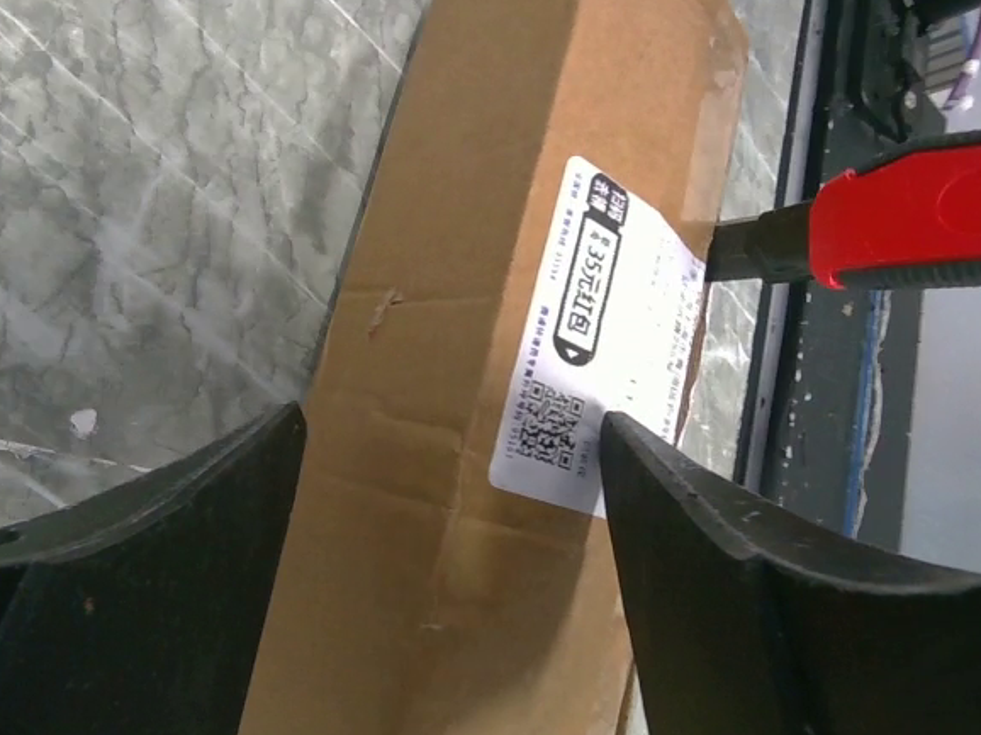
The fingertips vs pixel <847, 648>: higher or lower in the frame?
In the frame, the fingertips appear higher than pixel <847, 648>.
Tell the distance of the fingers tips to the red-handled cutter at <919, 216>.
It's 112 mm.
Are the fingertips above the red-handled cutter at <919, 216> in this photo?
No.
